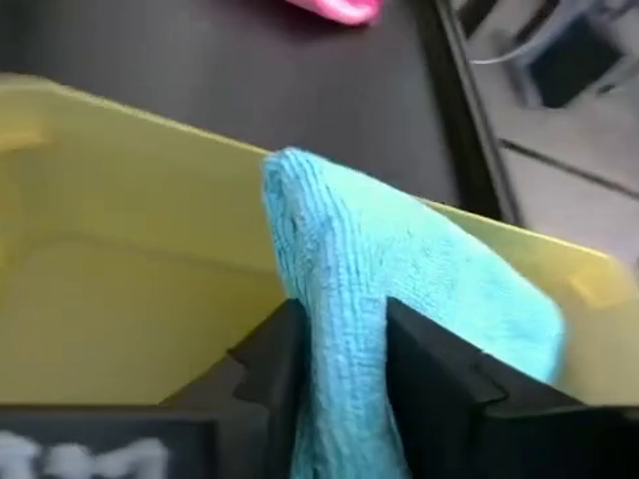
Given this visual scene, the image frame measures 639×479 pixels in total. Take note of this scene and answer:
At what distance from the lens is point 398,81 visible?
326 millimetres

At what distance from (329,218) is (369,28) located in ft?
0.983

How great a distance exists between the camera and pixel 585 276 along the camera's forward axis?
199 millimetres

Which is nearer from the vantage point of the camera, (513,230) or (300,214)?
(300,214)

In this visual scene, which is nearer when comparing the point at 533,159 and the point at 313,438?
the point at 313,438

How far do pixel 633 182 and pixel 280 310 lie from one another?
9.658 ft

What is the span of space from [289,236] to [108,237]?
0.306ft

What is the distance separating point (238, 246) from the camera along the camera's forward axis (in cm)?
17.3

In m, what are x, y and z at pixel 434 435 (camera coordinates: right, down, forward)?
(0.019, 0.033, 0.074)

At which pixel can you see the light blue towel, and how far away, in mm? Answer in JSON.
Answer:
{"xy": [404, 288], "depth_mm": 110}

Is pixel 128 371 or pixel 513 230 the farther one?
pixel 513 230

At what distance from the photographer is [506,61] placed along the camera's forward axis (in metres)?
2.501

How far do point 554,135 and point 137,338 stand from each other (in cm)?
259.5

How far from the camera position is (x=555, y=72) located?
231.1 cm

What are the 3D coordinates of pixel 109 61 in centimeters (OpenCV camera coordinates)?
(-10.7, -9.1, 21.4)

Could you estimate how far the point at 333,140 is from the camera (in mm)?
260

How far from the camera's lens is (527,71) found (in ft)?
8.081

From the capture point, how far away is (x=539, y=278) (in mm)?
198
